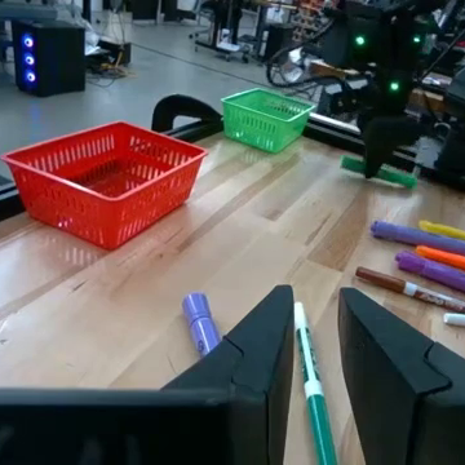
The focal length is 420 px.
**With y measured downward from the top of the image, whose center has the lower y number, the purple marker at <413, 264> or the green marker at <318, 412>?**
the purple marker

**If a robot used the green marker at <318, 412>'s position as its estimate of where the purple marker at <413, 264> is, which way would that estimate be off in the image, right or left?**
left

**Which direction, left or right as seen in the image, should the green marker at <318, 412> be nudged to get it closer to the purple marker at <413, 264>?**
right

**First claim: the green marker at <318, 412> is nearer the camera than the purple marker at <413, 264>. Second claim: the purple marker at <413, 264> is nearer the camera than the green marker at <318, 412>. Which is true, the first claim or the second claim?**
the first claim

**Would the red basket at <103, 178> be left of centre in a horizontally flipped copy of this image?**
no

